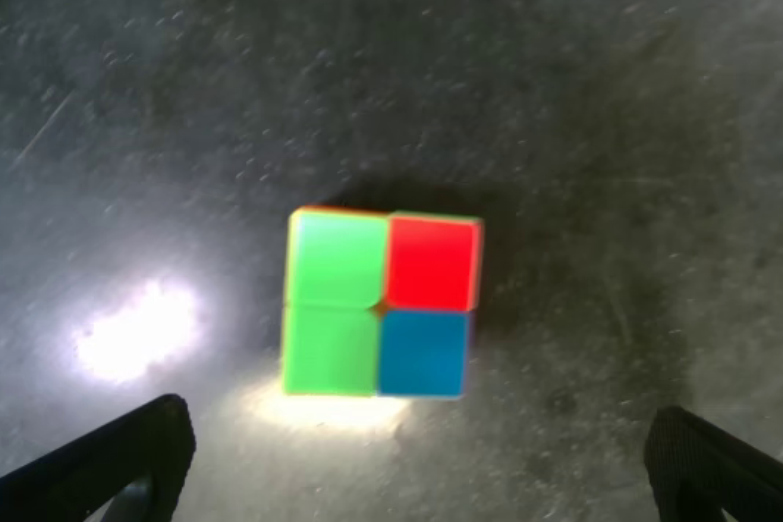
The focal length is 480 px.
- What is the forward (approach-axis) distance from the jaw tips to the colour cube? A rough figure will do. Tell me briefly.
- 39 mm along the approach axis.
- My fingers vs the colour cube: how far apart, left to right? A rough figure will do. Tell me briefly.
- 11 mm to the left or so.
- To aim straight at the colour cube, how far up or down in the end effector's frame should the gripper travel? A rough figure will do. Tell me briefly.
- Approximately 12 mm up.
